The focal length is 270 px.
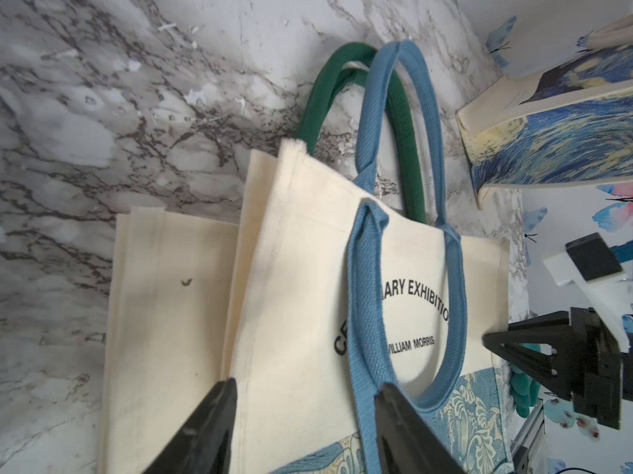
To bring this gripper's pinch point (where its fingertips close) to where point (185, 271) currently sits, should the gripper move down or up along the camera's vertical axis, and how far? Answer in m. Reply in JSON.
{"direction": "up", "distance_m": 0.037}

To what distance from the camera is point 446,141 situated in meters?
0.381

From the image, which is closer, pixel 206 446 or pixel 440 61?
pixel 206 446

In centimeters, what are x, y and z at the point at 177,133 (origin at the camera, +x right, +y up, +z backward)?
(-7.4, 5.2, -13.9)

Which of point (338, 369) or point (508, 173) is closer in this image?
point (338, 369)

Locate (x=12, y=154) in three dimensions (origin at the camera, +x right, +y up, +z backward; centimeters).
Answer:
(-11.7, 3.0, -9.7)

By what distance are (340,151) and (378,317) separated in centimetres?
13.8

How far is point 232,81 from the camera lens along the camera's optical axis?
164mm

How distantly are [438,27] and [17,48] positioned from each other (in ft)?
1.516

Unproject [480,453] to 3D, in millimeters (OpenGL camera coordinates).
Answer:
(197, -246, -327)

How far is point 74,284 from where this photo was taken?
10.6cm

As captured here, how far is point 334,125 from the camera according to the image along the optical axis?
0.738 feet

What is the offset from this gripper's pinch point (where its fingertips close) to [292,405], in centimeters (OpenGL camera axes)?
(-0.7, -2.3, -3.1)

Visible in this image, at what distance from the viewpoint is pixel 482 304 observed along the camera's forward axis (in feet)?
1.026

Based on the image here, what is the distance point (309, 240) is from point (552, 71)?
0.654 metres

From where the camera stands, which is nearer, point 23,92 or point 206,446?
point 206,446

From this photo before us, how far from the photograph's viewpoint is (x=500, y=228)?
1.742 ft

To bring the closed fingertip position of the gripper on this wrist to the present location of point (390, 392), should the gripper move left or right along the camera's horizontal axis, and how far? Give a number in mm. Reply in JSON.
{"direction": "right", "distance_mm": 29}

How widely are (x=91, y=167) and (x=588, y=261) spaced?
349mm

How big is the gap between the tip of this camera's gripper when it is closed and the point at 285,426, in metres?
0.044

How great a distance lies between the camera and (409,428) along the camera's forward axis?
2.81 inches

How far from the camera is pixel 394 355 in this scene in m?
0.202

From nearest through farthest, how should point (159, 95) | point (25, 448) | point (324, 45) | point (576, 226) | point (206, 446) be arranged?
point (206, 446) < point (25, 448) < point (159, 95) < point (324, 45) < point (576, 226)

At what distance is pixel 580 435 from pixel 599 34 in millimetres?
752

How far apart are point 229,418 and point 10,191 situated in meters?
0.114

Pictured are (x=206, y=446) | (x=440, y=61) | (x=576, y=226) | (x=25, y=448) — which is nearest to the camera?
(x=206, y=446)

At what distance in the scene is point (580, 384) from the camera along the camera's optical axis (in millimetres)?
244
